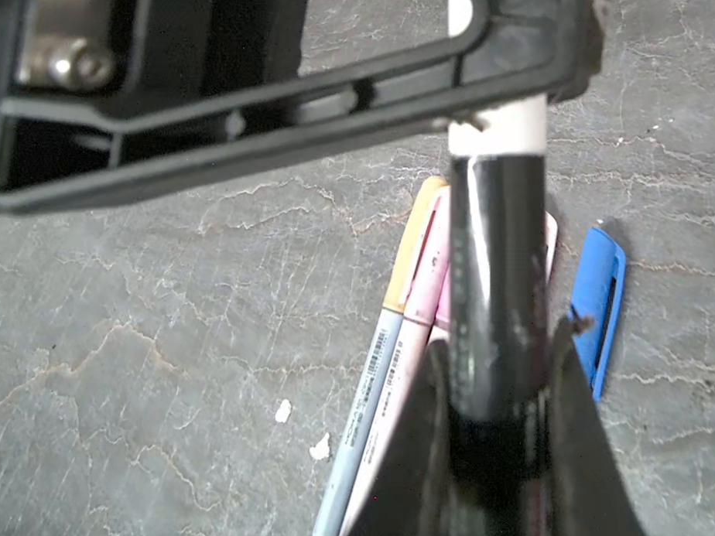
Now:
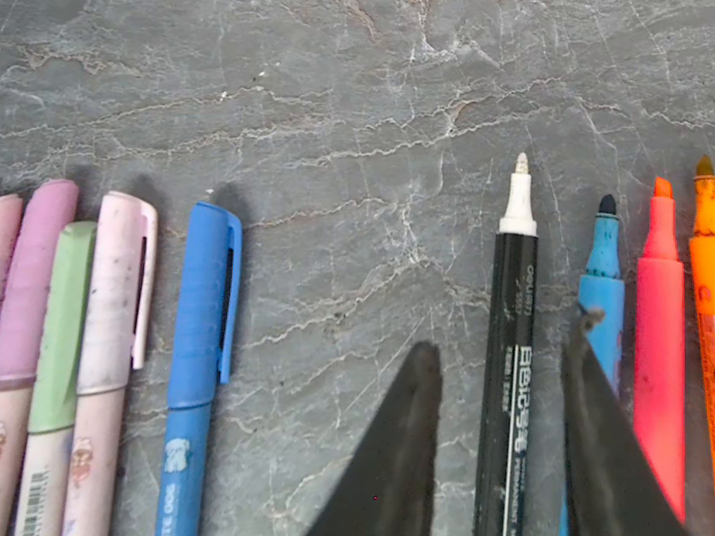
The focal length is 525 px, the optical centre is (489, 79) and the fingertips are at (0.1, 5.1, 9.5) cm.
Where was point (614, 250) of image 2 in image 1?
out of view
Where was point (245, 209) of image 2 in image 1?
[628, 246]
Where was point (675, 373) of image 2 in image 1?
out of view
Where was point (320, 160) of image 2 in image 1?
[704, 219]
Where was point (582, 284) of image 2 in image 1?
out of view
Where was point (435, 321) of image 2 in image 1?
out of view
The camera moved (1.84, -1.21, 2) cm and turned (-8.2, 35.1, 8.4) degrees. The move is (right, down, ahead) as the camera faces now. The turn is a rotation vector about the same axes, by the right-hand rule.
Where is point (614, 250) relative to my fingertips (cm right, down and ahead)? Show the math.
Match in image 1: out of view, so can't triangulate
Estimated depth ≈ 17.8 cm
Right of the camera ≈ 4.2 cm
Down from the camera ≈ 5.4 cm
Offset = (right, down, depth) − fingertips = (4.2, 5.4, 17.8) − (0.1, 5.1, 9.5) = (4.1, 0.3, 8.3) cm
Between the fingers? no
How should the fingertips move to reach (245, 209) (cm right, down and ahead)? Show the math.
Match in image 1: (628, 246)
Lens distortion: small
Corrected for the turn = (628, 246) rotated by (8.2, -35.1, -8.4) degrees = (314, 169)
Disparity in x = 314 − 245 = 69 px
Pixels from centre = 314 − 489 = -175 px
Depth = (focal length × move right − pixels from centre × move ahead) ÷ disparity = (525 × 1.84 − (-175) × 2) ÷ 69 = (966 − (-350)) ÷ 69 = 1316 ÷ 69 = 19.1 cm
Right of the camera ≈ -8.9 cm
Down from the camera ≈ 4.5 cm
Offset = (right, down, depth) − fingertips = (-8.9, 4.5, 19.1) − (0.1, 5.1, 9.5) = (-9.0, -0.6, 9.6) cm
Between the fingers? no
